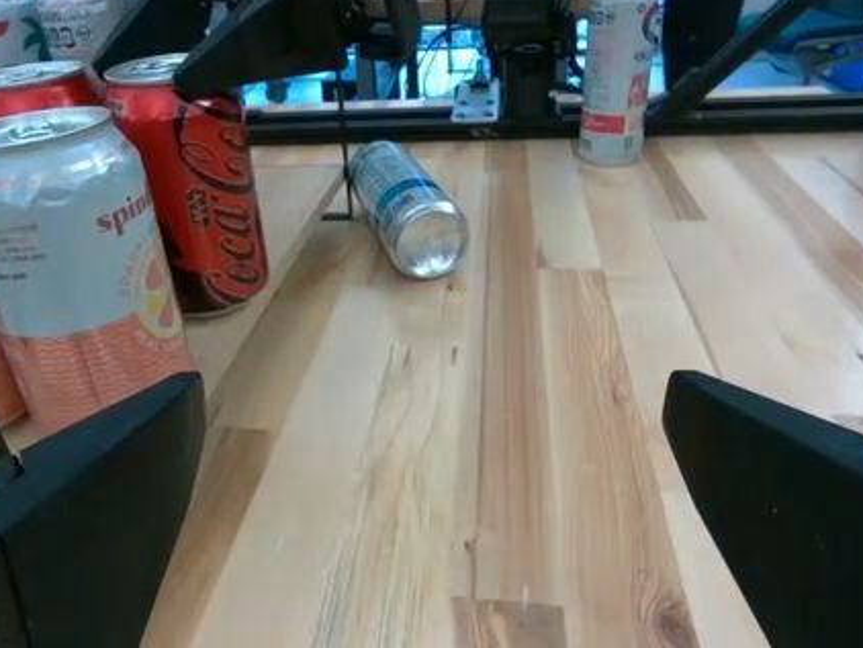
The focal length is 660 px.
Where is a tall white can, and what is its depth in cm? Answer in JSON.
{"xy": [624, 23], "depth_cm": 58.5}
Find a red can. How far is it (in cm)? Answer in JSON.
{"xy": [29, 86], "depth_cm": 29.7}
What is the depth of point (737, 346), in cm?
38.2
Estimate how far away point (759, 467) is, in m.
0.084
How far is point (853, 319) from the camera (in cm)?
39.6
